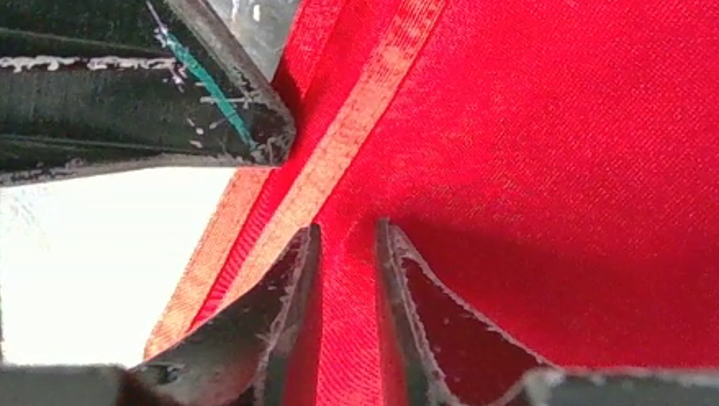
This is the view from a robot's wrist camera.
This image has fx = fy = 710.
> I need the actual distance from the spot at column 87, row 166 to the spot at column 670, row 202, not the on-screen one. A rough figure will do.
0.10m
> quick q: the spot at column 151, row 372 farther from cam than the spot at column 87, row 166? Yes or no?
no
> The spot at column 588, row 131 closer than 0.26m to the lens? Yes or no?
yes
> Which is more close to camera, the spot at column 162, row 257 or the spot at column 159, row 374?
the spot at column 159, row 374
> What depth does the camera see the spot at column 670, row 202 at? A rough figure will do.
0.11m
